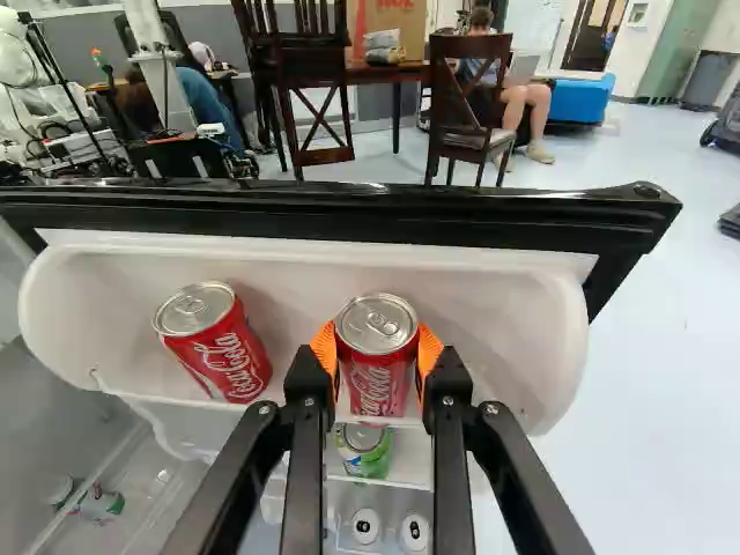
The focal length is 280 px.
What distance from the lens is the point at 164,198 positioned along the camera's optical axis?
0.554 ft

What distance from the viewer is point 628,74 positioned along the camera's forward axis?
4.794 metres

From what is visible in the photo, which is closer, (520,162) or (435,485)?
(435,485)

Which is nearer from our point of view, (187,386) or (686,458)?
(187,386)

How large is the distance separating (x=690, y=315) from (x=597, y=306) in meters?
1.531

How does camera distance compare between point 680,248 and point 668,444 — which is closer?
point 668,444

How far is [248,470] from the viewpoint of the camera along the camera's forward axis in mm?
99

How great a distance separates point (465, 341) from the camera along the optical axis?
0.722 feet

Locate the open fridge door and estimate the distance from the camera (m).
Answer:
(347, 215), 0.162 m

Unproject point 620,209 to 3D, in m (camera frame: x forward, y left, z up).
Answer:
(0.147, -0.128, 0.043)

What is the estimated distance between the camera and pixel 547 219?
0.503ft

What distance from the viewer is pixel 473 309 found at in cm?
19.8

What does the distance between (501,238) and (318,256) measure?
112 mm

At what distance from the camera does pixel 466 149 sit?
1549 millimetres

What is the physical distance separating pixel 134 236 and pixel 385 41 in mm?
2091

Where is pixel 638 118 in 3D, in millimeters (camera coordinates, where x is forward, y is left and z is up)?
(4039, -3851, 2560)

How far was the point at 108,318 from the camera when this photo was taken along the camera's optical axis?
0.742ft

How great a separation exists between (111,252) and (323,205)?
161 millimetres
